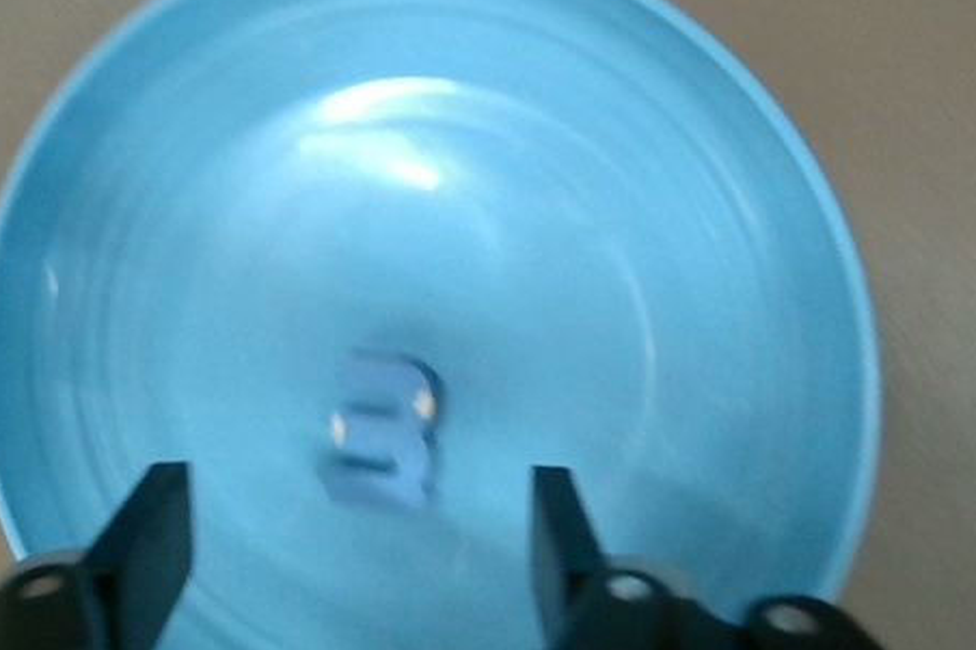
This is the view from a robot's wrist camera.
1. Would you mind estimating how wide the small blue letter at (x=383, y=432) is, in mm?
Around 24 mm.
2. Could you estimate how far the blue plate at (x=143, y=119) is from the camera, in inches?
Around 7.7 in.
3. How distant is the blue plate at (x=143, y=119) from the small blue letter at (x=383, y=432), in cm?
Around 9.3 cm.
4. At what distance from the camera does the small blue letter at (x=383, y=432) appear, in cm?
Around 19.6 cm.
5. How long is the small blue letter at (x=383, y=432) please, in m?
Around 0.035 m.
